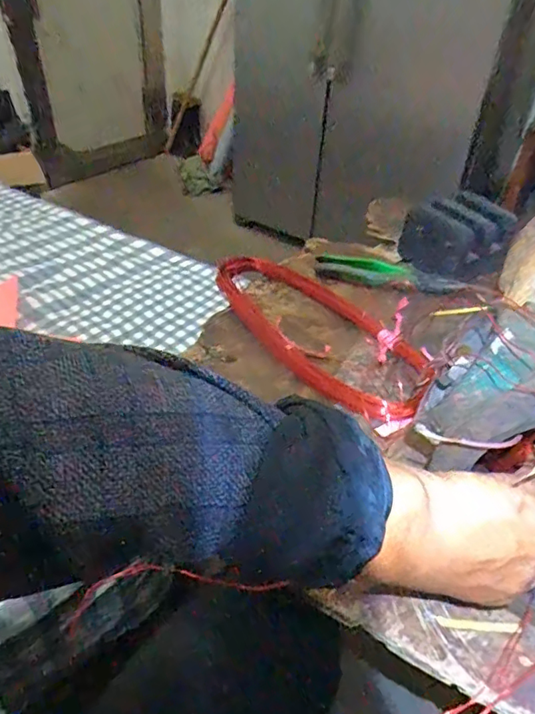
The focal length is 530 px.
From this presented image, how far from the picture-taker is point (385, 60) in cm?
154.4

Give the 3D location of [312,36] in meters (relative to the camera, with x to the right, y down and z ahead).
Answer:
(0.115, -0.819, 1.356)

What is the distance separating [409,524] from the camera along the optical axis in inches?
11.17

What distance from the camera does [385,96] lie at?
162.2 cm

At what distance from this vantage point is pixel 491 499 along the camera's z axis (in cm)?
32.1

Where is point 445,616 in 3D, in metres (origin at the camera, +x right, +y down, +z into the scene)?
(0.127, 0.185, 0.379)

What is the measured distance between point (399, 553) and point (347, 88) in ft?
5.007

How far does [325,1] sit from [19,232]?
906mm

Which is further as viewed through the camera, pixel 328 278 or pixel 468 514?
pixel 328 278

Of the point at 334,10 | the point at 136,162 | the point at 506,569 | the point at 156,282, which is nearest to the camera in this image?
the point at 506,569

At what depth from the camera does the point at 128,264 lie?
45.26 inches

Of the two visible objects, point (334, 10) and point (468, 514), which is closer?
point (468, 514)

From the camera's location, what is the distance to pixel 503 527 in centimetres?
31.5

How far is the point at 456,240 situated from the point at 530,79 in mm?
1614

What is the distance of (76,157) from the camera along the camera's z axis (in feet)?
7.874

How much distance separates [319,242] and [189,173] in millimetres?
1761

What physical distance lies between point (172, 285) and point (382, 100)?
38.76 inches

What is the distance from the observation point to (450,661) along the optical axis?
35.7 centimetres

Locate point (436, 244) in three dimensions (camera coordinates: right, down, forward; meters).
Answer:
(0.233, -0.154, 0.729)

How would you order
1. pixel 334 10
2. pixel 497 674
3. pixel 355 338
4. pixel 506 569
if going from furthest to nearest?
pixel 334 10 → pixel 355 338 → pixel 497 674 → pixel 506 569

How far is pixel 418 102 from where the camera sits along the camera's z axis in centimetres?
163.7

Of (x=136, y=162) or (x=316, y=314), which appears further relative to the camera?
(x=136, y=162)

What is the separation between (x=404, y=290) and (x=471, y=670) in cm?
48.1
